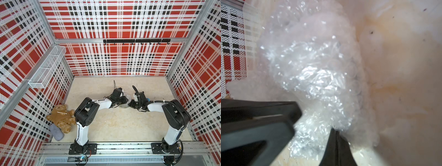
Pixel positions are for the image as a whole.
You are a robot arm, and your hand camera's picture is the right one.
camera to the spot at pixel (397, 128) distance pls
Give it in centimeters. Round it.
About 8 cm
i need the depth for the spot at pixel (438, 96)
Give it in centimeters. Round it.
About 6 cm
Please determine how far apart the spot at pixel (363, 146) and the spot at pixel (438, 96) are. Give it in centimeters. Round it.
About 7 cm
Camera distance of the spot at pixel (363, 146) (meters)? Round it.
About 0.09 m
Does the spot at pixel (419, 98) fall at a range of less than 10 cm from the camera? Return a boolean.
True
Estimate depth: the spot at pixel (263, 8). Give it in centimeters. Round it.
About 29 cm
